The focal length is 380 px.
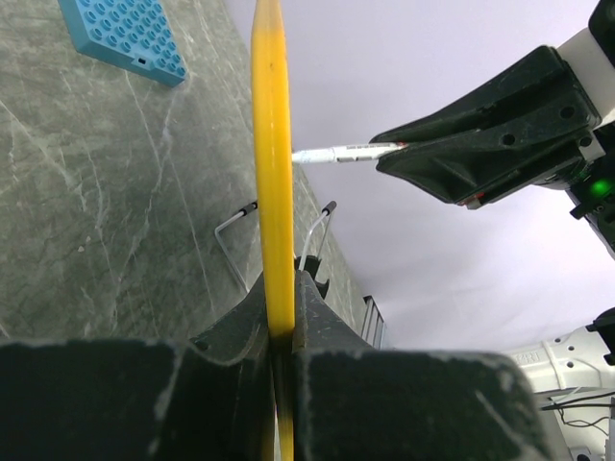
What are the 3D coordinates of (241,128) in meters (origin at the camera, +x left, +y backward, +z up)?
(0.097, -0.566, 0.158)

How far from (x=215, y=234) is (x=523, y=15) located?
24.17 inches

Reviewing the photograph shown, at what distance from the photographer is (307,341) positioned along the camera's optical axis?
0.078m

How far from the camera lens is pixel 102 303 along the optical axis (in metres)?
0.263

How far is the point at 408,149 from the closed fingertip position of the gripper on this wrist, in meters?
0.130

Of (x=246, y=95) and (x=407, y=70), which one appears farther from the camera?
(x=407, y=70)

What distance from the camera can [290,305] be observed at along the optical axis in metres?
0.087

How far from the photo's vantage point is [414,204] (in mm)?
756

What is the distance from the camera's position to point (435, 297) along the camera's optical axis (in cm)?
82.1

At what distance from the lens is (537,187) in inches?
27.23

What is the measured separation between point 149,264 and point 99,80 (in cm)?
17.3

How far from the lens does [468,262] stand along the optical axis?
776mm

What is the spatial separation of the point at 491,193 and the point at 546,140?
0.054 meters

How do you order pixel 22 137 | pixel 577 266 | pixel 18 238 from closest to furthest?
1. pixel 18 238
2. pixel 22 137
3. pixel 577 266

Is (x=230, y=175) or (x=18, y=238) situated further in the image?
(x=230, y=175)

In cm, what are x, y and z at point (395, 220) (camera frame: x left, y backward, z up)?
(-18.4, -77.9, 2.6)

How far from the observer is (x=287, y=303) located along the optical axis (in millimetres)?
86

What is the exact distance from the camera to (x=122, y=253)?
29.3cm

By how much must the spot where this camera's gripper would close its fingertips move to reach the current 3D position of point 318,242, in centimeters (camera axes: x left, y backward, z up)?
(-2.8, -53.4, 0.0)

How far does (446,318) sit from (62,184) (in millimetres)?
780

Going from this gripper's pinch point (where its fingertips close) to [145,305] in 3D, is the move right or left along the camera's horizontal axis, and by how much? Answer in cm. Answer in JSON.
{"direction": "left", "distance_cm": 12.1}

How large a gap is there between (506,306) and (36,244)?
0.828m

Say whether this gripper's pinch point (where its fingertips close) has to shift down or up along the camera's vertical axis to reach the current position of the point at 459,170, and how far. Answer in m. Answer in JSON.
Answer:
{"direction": "up", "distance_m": 0.060}

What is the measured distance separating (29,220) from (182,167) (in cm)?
17.9

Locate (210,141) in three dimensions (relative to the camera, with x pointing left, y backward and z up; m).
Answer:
(0.120, -0.471, 0.115)

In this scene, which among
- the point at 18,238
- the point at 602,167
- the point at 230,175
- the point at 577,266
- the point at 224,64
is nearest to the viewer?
the point at 18,238

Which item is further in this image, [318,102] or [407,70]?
[318,102]
